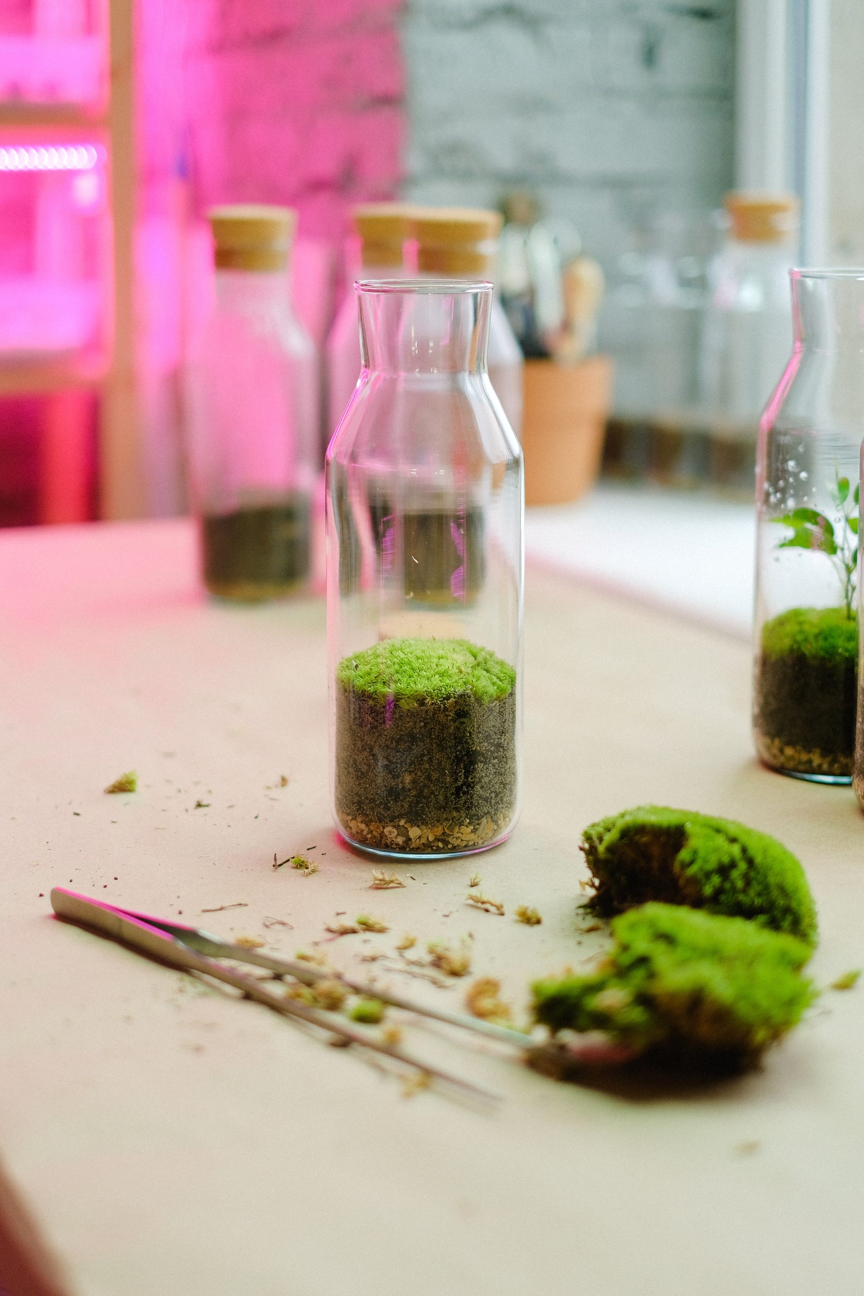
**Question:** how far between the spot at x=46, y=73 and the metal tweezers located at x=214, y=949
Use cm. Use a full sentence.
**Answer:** Measured point to point, the spot at x=46, y=73 and the metal tweezers located at x=214, y=949 are 157.2 cm apart.

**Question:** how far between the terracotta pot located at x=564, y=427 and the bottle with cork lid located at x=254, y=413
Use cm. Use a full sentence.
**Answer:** Measured point to point, the terracotta pot located at x=564, y=427 and the bottle with cork lid located at x=254, y=413 are 40.2 cm apart.

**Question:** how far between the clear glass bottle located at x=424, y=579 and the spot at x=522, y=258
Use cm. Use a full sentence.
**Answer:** Measured point to point, the clear glass bottle located at x=424, y=579 and the spot at x=522, y=258 are 104.7 cm apart.

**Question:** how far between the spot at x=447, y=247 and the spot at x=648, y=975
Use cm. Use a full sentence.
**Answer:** Measured point to point, the spot at x=447, y=247 and the spot at x=648, y=975 are 65.4 cm apart.

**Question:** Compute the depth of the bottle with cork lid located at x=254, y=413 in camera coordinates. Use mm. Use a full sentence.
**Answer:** From the viewpoint of this photo, the bottle with cork lid located at x=254, y=413 is 1525 mm away.

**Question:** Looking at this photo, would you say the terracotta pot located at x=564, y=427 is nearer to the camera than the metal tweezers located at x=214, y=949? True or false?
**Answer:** False.

